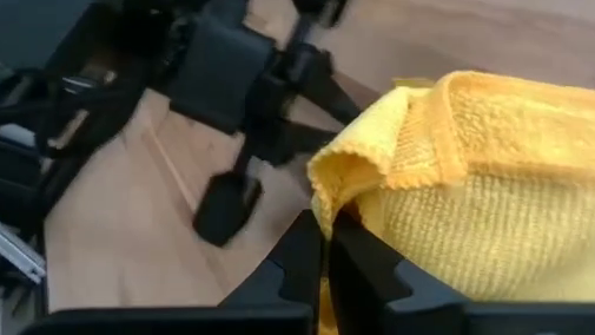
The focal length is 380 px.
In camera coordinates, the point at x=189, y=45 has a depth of 16.9 cm.
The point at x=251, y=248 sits 28.1 cm from the camera.
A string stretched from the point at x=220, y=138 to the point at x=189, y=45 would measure 19.6 cm.
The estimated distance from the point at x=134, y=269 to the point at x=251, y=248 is 14.9 cm.
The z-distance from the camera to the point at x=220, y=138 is 36.2 cm.
